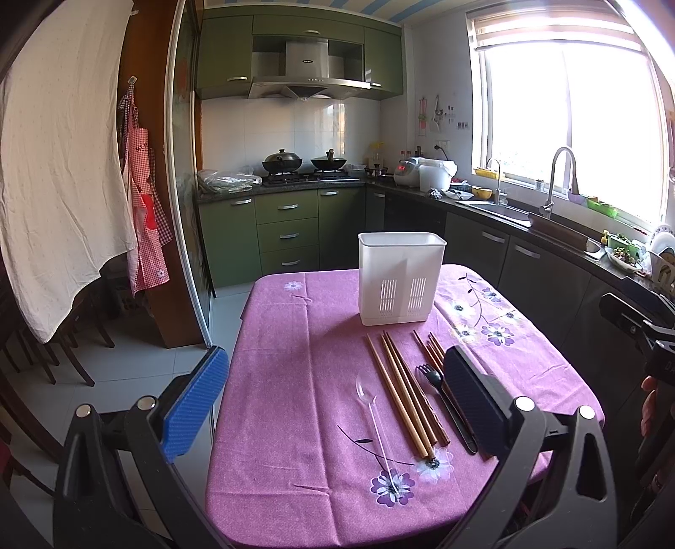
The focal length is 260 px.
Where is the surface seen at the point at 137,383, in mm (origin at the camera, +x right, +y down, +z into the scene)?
(-1116, 600, 1057)

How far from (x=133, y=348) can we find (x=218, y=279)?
0.853 meters

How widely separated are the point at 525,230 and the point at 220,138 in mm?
2253

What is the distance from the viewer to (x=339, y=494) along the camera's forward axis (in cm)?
20.0

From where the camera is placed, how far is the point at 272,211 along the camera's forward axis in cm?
179.2

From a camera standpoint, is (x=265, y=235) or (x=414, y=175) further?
(x=265, y=235)

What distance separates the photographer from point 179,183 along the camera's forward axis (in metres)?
1.176

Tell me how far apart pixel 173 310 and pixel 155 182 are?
69.7 cm

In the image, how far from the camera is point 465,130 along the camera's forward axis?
1.511 meters

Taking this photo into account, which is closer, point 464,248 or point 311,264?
point 464,248

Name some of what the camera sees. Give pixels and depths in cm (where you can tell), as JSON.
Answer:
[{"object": "clear spoon", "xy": [373, 416]}, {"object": "worktop", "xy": [295, 372], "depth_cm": 36.7}, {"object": "black fork", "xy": [443, 401], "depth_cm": 30.5}, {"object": "white caddy", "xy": [401, 279], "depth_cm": 42.3}]

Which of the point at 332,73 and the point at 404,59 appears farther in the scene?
the point at 332,73

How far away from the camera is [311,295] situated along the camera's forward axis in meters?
0.565

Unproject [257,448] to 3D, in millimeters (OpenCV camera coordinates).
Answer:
(-92, 203, 249)

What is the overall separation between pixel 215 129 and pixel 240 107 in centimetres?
29.1

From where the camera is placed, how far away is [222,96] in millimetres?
1673

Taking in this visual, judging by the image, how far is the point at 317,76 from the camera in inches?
64.44

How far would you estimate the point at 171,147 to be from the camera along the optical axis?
2.956 feet
